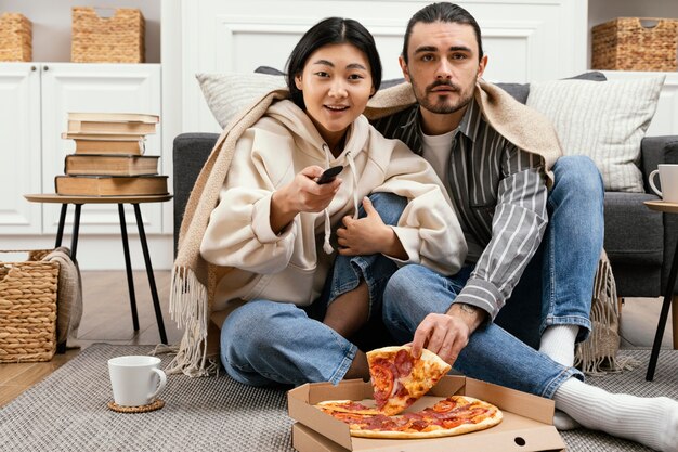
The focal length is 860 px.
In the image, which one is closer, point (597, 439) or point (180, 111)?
point (597, 439)

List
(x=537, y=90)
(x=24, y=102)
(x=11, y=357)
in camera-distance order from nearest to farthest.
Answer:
1. (x=11, y=357)
2. (x=537, y=90)
3. (x=24, y=102)

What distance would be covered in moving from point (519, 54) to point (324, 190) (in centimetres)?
262

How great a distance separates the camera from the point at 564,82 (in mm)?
2531

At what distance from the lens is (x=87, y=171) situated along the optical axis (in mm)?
2197

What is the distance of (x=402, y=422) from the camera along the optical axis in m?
1.24

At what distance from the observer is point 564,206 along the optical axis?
5.37 feet

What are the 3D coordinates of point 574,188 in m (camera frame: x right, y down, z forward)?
(0.45, -0.07, 1.64)

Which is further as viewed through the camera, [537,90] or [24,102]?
[24,102]

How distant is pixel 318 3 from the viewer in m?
3.74

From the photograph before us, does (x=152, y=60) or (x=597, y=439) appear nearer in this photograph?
(x=597, y=439)

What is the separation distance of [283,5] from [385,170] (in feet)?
7.11

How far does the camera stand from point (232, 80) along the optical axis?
2.35 meters

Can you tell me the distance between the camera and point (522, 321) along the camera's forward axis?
1.74 m

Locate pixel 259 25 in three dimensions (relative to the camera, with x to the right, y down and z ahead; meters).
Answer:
(-0.34, -0.86, 3.70)

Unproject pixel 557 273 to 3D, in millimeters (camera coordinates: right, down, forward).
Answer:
(404, 88, 1593)

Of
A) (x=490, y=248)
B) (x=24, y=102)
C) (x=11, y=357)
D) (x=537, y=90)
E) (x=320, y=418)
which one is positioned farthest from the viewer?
(x=24, y=102)

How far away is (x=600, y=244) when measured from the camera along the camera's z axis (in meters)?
1.62

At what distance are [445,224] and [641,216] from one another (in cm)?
80

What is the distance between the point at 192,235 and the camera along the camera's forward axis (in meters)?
1.59

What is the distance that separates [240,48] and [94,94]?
0.68 m

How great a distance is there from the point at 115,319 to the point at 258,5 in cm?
169

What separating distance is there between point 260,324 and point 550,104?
1302 millimetres
